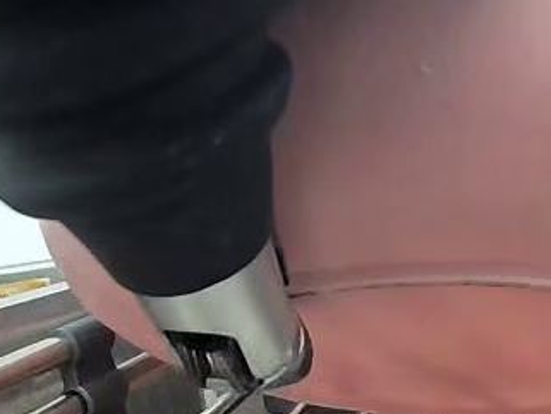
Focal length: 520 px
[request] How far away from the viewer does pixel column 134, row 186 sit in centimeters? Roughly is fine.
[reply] I'd estimate 6 centimetres.
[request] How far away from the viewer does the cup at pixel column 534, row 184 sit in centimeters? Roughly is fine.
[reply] I'd estimate 7 centimetres.
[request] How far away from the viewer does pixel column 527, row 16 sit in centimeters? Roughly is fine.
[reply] I'd estimate 6 centimetres.
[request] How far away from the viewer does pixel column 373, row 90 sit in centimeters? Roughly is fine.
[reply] I'd estimate 7 centimetres.
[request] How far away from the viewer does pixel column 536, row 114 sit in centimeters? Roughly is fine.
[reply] I'd estimate 7 centimetres.
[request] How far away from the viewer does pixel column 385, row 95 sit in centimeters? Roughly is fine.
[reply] I'd estimate 7 centimetres.
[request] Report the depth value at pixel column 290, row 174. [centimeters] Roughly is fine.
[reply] 8 centimetres.
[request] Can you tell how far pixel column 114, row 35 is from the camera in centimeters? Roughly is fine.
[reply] The depth is 5 centimetres.
